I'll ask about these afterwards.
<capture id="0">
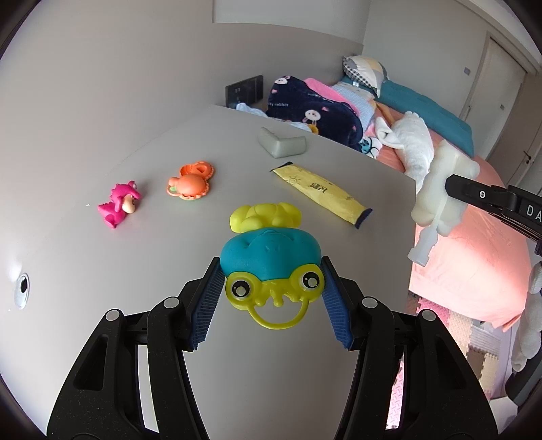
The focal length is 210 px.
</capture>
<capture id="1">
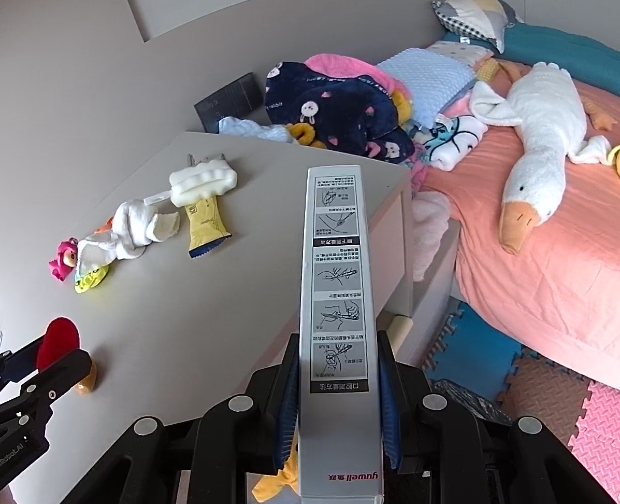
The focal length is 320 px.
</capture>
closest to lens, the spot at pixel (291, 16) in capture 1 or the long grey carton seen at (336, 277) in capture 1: The long grey carton seen at (336, 277) in capture 1.
